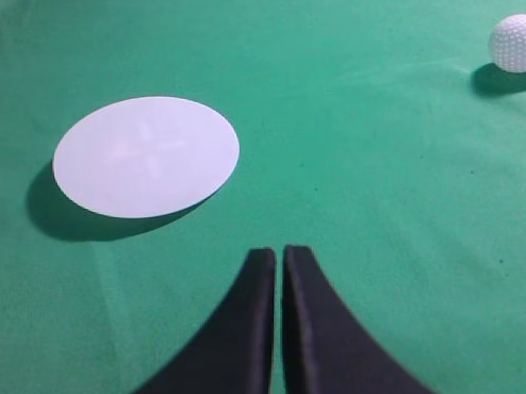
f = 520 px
1. Which side of the photo is the ball on, left or right?
[A] right [B] left
[A] right
2. Would the ball be right of centre in a horizontally flipped copy of this image?
[A] no [B] yes
[A] no
